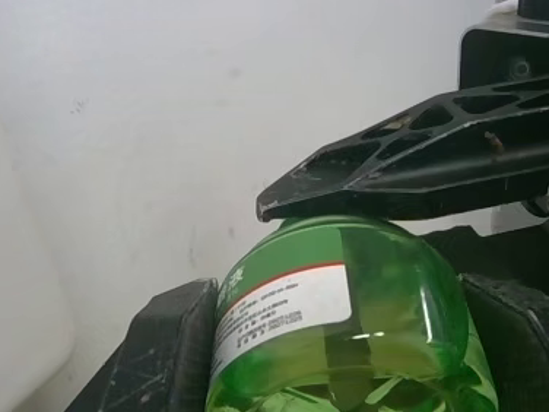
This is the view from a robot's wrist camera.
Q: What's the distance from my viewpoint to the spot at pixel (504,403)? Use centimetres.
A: Around 7.6 cm.
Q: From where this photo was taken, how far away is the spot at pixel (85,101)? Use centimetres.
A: About 26.2 cm from the camera.
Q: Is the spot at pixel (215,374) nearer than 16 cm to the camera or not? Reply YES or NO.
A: YES
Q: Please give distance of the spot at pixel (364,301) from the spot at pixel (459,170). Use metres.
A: The distance is about 0.036 m.
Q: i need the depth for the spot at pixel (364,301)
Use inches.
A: It's about 2.9 in away.
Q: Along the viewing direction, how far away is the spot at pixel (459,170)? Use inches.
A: Roughly 3.8 in.
